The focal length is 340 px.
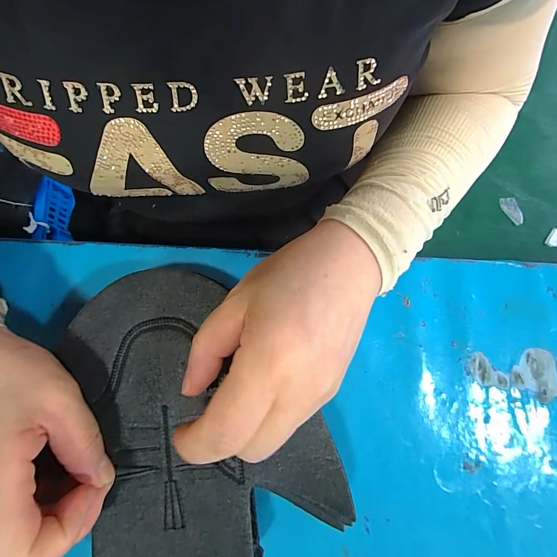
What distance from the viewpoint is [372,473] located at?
0.835 feet

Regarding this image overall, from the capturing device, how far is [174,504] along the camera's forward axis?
0.685ft

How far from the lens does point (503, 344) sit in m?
0.270

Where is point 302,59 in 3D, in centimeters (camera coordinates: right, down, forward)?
(1.1, -10.3, 14.9)

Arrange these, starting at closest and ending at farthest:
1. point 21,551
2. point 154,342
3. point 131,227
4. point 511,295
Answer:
point 21,551
point 154,342
point 511,295
point 131,227

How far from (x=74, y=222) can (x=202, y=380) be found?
33.8 cm

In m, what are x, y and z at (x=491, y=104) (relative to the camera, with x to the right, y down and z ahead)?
(0.149, -0.124, 0.235)

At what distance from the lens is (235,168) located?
0.187 meters

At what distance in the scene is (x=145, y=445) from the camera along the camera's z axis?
0.698 ft

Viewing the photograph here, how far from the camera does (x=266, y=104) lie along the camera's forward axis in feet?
0.537

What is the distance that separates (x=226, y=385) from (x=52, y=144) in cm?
15.2

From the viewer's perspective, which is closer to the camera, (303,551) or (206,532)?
(206,532)

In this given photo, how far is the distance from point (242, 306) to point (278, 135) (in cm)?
9.4

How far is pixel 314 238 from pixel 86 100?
133mm

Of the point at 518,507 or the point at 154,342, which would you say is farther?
the point at 518,507

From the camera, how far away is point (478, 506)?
0.256m

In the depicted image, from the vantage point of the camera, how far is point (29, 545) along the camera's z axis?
0.143 m

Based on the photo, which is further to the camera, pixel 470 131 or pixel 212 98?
pixel 470 131

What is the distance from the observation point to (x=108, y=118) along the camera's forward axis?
0.520 feet

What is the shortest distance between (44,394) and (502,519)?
11.82 inches

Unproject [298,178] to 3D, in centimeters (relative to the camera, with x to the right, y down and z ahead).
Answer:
(1.1, -6.4, 20.4)

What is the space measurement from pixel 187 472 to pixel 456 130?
275 mm

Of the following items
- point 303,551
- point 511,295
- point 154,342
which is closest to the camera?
point 154,342
